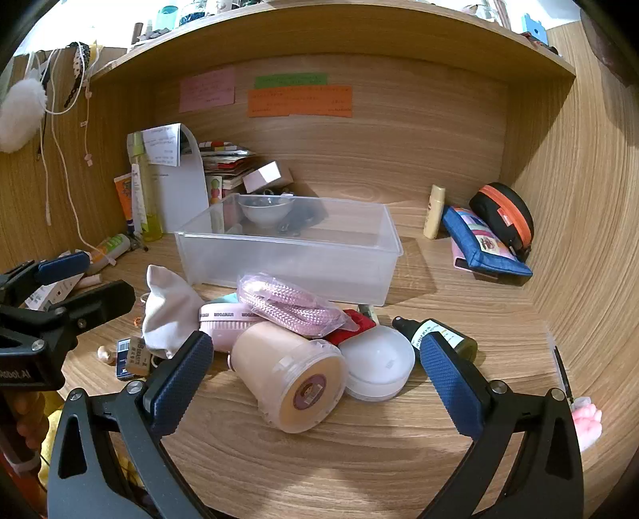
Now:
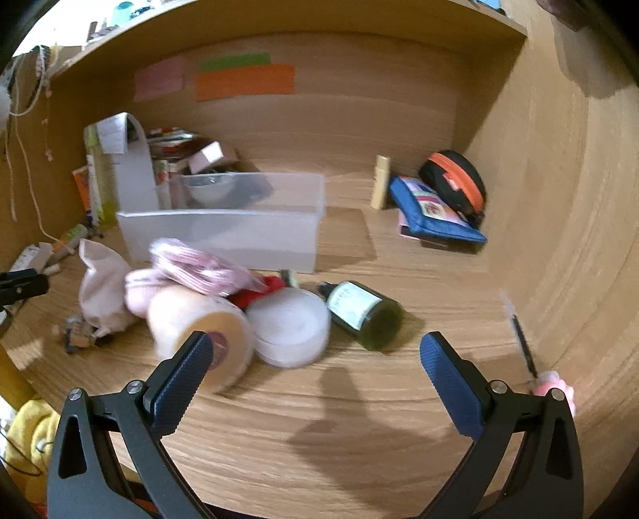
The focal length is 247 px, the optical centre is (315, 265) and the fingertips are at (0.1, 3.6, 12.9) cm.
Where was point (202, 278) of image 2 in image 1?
[296, 317]
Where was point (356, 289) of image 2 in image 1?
[439, 328]
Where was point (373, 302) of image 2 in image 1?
[457, 342]
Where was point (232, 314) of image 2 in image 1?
[337, 357]
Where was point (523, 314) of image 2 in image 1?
[563, 345]
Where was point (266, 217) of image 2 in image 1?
[341, 250]
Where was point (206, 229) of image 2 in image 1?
[275, 256]
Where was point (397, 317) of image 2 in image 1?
[473, 354]
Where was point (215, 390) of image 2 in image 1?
[307, 427]
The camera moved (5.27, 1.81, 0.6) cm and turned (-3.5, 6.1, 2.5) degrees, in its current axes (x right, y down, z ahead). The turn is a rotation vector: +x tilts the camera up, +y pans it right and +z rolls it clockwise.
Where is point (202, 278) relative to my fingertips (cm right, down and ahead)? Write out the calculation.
Same point in image 1: (296, 317)
Lens distortion: too large to triangulate
Depth by eye ~ 16.3 cm
Right of the camera ~ -8.0 cm
Down from the camera ~ 1.0 cm
Offset = (right, down, depth) - fingertips = (-8.0, 1.0, 16.3) - (0.1, 3.6, 12.9) = (-8.1, -2.6, 3.4) cm
Between the fingers? no
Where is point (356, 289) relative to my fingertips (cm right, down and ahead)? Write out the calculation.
Same point in image 1: (439, 328)
Lens distortion: too large to triangulate
Depth by eye ~ 18.8 cm
Right of the camera = (x - centre x) * depth / focal length = (356 - 315) * 18.8 / 247 = 3.1 cm
Down from the camera = (y - centre y) * depth / focal length = (289 - 265) * 18.8 / 247 = 1.8 cm
Offset = (right, down, depth) - fingertips = (3.1, 1.8, 18.8) - (0.1, 3.6, 12.9) = (3.0, -1.8, 5.9) cm
Between the fingers? no
